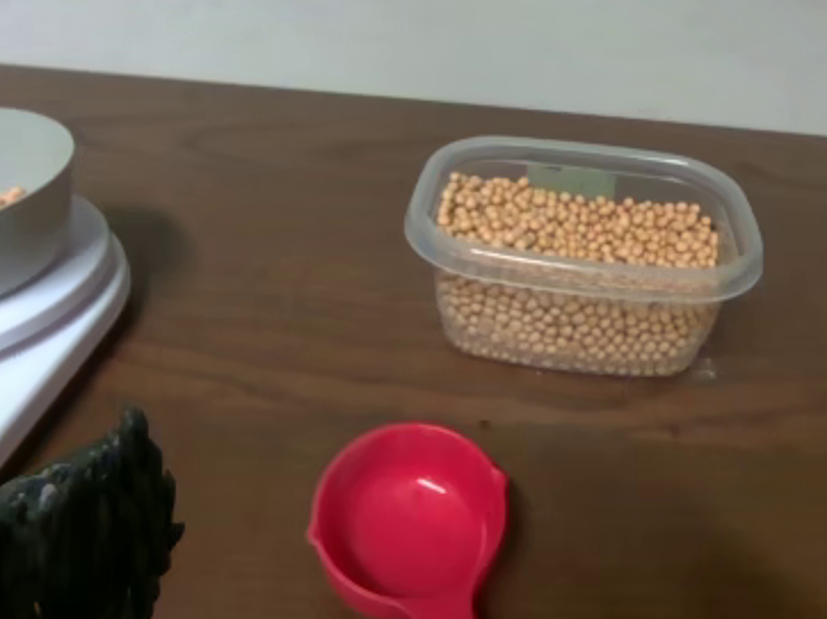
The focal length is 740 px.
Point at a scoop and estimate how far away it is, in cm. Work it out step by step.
Position in the image: (407, 517)
Edge pixels: (315, 505), (497, 547)
Span in pixels = √((497 - 315)² + (547 - 505)²) = 187 px
Real span ≈ 6.3 cm
Depth = focal length · real span / span in pixels = 740 · 6.3 / 187 = 24.9 cm
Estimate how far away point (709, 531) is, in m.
0.28
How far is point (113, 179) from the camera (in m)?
0.47
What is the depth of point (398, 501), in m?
0.27
